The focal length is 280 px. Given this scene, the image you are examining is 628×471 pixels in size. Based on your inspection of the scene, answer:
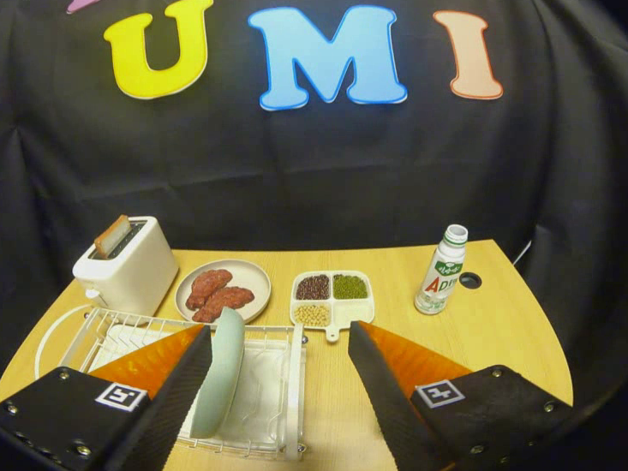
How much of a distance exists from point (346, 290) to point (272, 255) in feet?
0.752

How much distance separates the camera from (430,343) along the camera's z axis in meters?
0.429

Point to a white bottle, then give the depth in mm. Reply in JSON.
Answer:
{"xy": [441, 270], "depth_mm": 418}

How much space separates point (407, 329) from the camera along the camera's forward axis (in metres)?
0.467

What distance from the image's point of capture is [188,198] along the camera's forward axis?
26.85 inches

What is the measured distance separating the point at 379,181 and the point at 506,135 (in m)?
0.418

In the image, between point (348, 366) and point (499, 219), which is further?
point (499, 219)

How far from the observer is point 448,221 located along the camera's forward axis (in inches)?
29.63

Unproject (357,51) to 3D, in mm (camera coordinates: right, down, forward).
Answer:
(112, -464, 493)

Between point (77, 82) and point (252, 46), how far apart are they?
505mm

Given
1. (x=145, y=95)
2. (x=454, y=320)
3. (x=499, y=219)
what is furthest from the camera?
(x=499, y=219)

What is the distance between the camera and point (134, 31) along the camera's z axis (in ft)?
1.284

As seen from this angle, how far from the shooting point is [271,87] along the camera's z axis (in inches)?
21.14

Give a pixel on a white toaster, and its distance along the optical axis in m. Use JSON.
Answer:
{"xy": [127, 268], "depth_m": 0.417}

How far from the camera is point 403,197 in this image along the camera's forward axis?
710 millimetres

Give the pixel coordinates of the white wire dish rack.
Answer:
[290,386]

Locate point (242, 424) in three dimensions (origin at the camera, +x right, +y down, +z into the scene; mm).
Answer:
(-88, 305, 294)

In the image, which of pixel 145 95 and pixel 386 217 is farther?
pixel 386 217

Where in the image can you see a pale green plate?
(224, 371)

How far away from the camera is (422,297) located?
47.6cm

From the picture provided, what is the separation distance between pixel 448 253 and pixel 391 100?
1.381 feet
